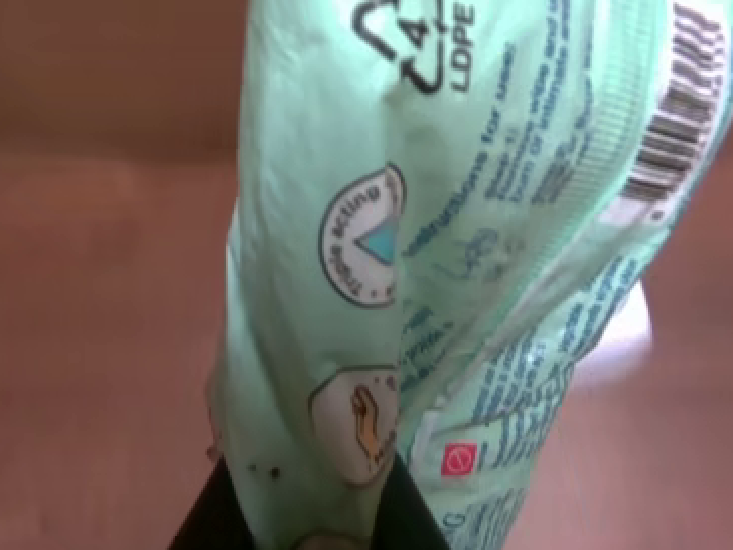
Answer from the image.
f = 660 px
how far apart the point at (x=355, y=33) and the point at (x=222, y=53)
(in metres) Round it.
0.36 m

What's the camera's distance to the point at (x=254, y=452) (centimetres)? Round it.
7 cm

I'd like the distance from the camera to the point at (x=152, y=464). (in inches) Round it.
16 in

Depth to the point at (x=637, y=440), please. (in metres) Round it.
0.40 m

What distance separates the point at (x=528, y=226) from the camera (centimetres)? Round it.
9 cm

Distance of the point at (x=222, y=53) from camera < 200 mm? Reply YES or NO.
NO

